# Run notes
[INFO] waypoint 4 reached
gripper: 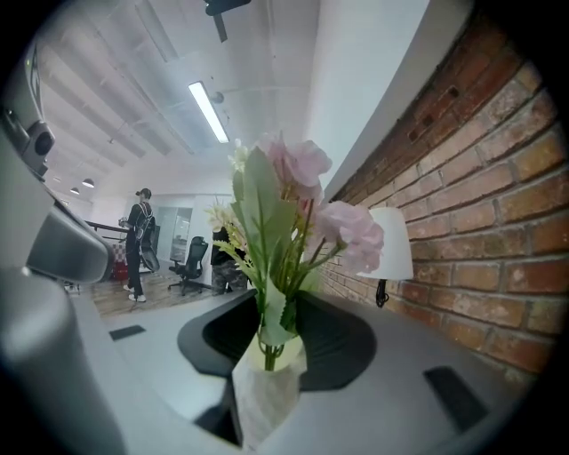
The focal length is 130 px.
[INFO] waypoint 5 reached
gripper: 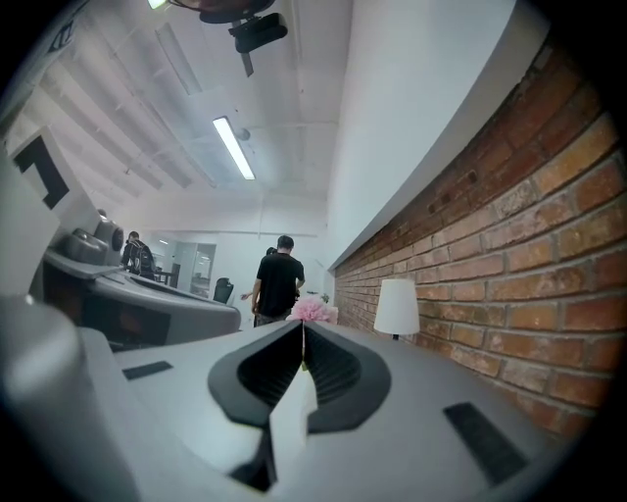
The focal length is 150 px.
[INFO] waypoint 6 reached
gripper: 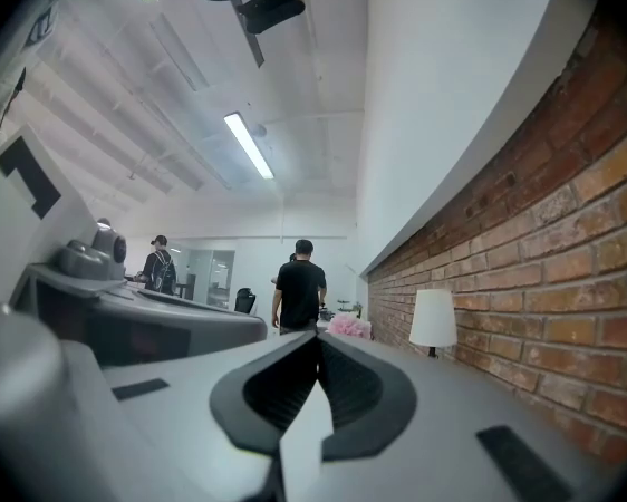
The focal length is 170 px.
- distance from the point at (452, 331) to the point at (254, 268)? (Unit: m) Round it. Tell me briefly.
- Somewhere around 3.1 m.
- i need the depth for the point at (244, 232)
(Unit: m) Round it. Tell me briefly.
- Around 3.3 m.
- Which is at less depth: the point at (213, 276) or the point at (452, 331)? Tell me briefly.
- The point at (452, 331) is closest.
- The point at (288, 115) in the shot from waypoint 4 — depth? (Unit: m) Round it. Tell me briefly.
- That's 1.9 m.
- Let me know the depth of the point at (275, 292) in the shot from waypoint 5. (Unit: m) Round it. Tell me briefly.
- The point at (275, 292) in the shot from waypoint 5 sits about 1.4 m away.
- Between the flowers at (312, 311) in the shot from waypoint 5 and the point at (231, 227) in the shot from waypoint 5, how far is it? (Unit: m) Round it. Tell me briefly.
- About 3.3 m.
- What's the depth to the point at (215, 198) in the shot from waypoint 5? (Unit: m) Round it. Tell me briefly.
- About 3.2 m.
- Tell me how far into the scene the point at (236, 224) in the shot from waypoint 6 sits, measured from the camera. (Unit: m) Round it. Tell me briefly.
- Estimated at 3.3 m.
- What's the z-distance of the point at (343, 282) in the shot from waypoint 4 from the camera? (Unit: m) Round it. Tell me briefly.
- The camera is 0.7 m from the point at (343, 282) in the shot from waypoint 4.
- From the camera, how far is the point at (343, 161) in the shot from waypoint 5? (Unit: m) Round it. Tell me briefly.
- About 1.4 m from the camera.
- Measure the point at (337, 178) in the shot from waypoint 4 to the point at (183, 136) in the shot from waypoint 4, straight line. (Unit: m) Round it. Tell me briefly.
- Just about 3.4 m.
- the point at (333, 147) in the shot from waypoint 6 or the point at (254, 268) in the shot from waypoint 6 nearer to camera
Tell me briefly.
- The point at (333, 147) in the shot from waypoint 6.
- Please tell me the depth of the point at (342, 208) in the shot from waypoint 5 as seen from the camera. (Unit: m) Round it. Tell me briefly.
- The point at (342, 208) in the shot from waypoint 5 sits about 1.5 m away.
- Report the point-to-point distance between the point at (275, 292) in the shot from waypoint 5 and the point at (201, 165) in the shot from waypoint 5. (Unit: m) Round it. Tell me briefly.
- roughly 3.0 m
